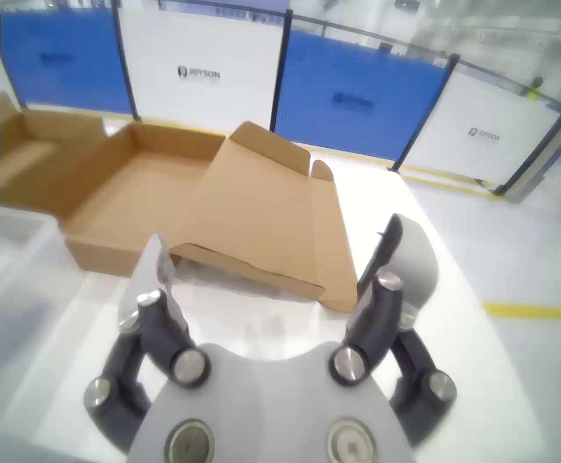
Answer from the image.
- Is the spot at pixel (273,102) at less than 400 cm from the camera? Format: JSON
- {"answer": true}
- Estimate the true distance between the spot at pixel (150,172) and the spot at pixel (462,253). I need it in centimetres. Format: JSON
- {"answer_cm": 223.2}
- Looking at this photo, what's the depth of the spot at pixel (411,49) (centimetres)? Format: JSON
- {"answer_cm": 171.6}
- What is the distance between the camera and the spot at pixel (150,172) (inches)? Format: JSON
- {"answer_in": 17.2}
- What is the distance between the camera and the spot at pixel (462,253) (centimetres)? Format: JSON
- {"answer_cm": 167.6}
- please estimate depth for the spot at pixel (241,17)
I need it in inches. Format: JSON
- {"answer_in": 65.6}
